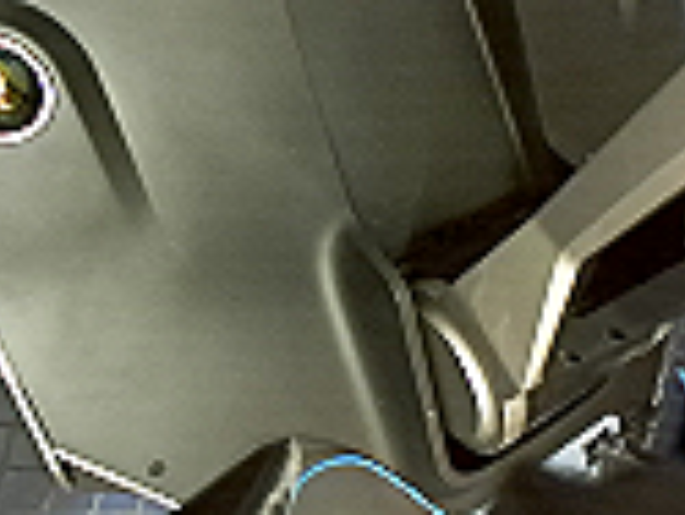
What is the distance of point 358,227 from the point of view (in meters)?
0.33

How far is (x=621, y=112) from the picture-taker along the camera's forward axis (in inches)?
17.51

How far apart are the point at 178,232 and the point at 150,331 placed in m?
0.06

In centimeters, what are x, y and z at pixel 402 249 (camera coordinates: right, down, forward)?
(4.7, -0.6, 38.0)

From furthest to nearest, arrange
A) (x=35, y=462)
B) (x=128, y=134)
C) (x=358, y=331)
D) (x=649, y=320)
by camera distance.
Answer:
(x=35, y=462) → (x=358, y=331) → (x=128, y=134) → (x=649, y=320)

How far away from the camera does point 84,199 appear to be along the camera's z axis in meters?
0.27

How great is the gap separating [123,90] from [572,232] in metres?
0.25

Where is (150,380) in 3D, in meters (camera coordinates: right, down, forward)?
(-0.114, 0.073, 0.293)

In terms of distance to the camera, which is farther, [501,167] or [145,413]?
[501,167]

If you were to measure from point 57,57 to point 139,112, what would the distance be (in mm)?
46

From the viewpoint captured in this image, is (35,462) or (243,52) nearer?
(243,52)

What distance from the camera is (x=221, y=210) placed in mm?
302

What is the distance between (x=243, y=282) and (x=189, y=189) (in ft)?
0.21

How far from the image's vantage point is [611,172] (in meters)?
0.20

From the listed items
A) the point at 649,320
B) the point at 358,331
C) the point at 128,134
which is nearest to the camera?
the point at 649,320

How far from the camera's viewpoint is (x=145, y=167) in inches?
11.18

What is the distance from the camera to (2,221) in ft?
0.85

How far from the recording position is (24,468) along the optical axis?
53.5cm

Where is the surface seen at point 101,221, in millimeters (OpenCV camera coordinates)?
(-134, -20, 277)

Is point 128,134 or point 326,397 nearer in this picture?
point 128,134

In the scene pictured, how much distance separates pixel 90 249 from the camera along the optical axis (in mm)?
276

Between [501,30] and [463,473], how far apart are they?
352mm
